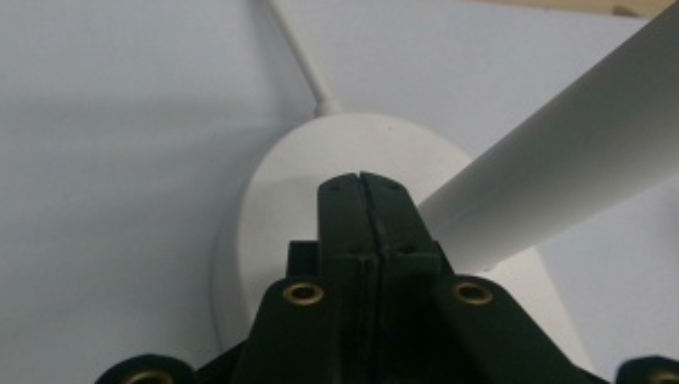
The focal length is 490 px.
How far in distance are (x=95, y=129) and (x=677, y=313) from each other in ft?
0.818

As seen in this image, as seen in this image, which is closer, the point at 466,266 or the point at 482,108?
the point at 466,266

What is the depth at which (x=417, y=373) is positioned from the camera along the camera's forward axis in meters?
0.078

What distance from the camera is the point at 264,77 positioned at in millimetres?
184

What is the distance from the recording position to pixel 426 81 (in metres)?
0.224

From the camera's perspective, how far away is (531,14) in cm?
29.3

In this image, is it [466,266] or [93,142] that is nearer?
[466,266]

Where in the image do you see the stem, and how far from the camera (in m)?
(626,129), 0.075 m

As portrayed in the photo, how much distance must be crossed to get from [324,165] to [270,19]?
92mm

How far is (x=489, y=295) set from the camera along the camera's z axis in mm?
71

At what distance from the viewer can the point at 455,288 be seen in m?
0.072

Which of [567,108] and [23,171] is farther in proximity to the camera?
[23,171]

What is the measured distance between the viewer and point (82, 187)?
0.450 ft

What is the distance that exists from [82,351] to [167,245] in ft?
0.116

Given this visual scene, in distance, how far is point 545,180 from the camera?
0.088 meters

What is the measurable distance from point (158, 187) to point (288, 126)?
5.4 cm

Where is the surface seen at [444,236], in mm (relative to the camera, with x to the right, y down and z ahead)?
(20, 8, 94)

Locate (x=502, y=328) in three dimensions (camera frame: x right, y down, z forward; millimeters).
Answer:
(21, 18, 64)
